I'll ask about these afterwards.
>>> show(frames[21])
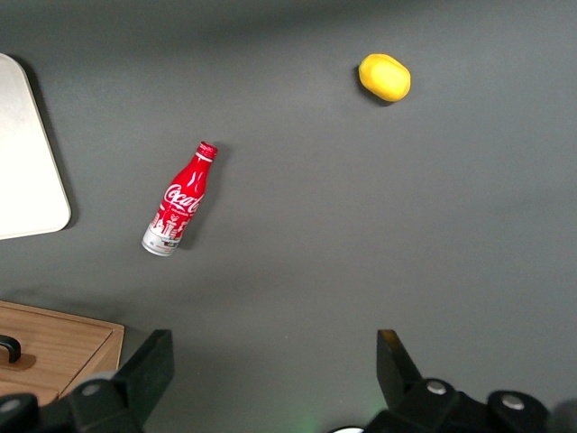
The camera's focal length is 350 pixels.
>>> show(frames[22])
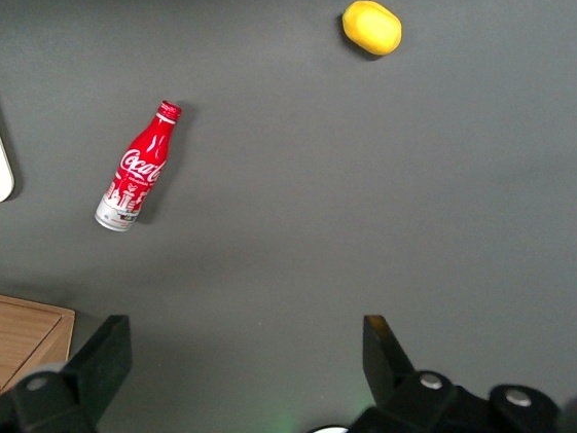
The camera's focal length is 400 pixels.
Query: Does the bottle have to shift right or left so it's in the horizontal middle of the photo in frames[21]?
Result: right
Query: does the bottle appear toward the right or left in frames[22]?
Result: left
